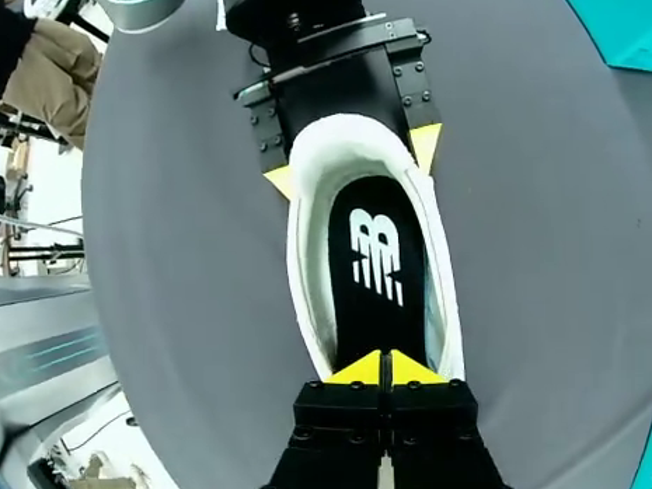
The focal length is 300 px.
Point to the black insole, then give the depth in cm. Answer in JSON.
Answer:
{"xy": [375, 258], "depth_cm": 16.5}

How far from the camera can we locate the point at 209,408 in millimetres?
253

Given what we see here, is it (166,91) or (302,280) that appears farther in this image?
(166,91)

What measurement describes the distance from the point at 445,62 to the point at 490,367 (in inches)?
10.08

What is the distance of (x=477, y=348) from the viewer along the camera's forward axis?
0.194m

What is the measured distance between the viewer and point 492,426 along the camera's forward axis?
0.190 metres

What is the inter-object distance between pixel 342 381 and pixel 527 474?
11.14 inches

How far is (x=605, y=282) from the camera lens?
16.5 cm

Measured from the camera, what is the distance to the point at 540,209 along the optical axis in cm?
18.1

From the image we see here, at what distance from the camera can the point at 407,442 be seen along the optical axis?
6.4 centimetres

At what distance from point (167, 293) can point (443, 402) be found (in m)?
0.268

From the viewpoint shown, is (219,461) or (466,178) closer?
(466,178)

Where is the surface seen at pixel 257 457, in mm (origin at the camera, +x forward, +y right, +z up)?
(244, -85, -218)

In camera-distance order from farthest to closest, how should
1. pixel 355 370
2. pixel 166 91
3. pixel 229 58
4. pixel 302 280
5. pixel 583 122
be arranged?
pixel 166 91 → pixel 229 58 → pixel 583 122 → pixel 302 280 → pixel 355 370

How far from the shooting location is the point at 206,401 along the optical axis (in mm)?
253

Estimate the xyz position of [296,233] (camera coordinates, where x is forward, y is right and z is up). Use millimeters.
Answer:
(136, -14, 5)

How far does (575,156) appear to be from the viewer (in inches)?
6.72

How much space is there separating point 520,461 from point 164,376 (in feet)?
1.241
